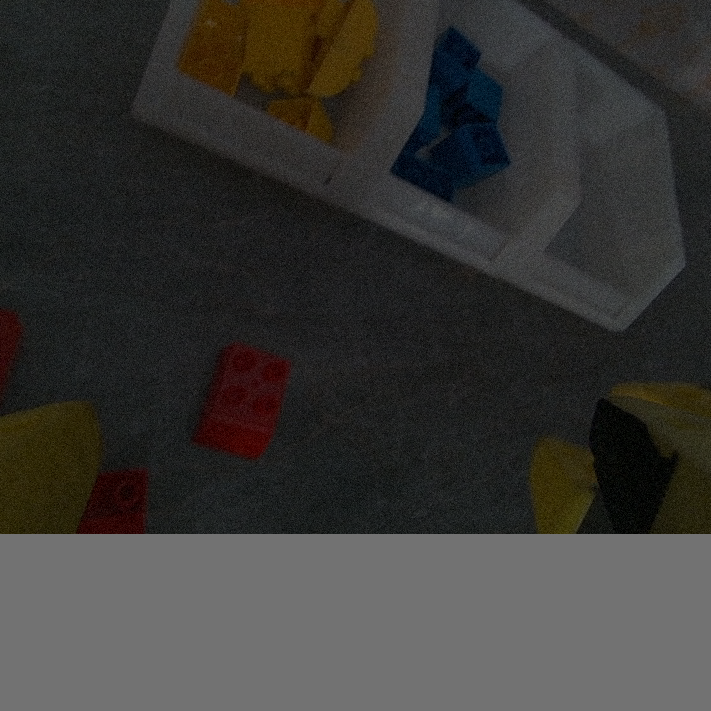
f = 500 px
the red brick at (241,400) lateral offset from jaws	left by 1.8 in
